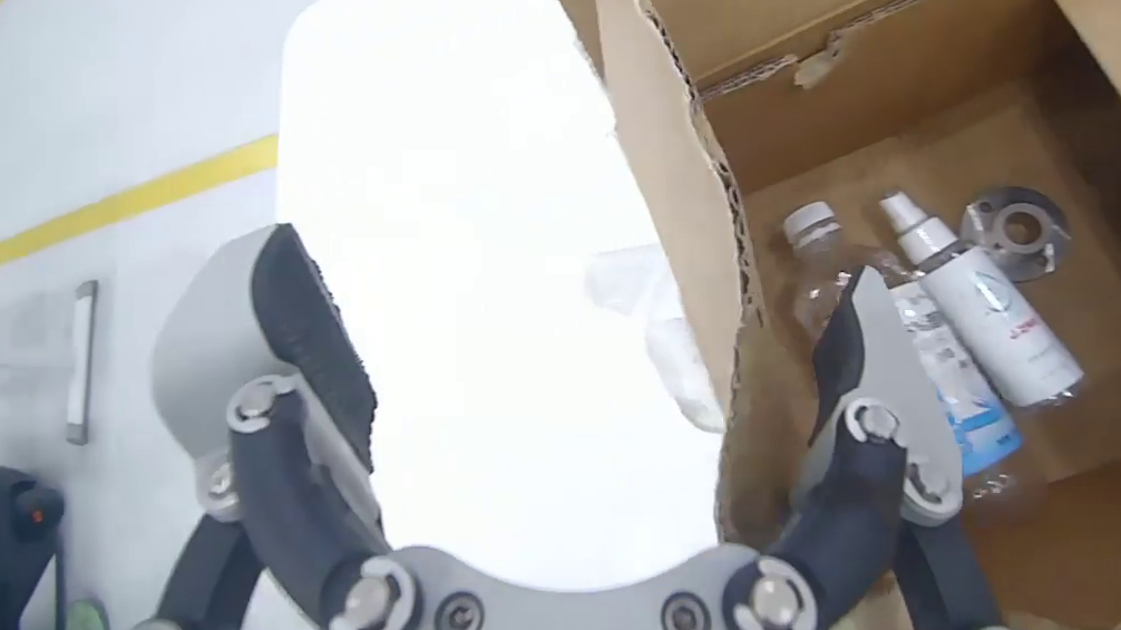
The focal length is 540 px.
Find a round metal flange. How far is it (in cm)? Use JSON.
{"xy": [1014, 231], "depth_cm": 29.9}
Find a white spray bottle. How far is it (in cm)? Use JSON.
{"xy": [1000, 320], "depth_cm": 26.5}
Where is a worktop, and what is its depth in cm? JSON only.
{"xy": [421, 96], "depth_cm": 48.8}
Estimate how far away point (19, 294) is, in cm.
170.9
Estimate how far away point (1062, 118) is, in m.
0.305
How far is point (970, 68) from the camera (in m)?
0.275
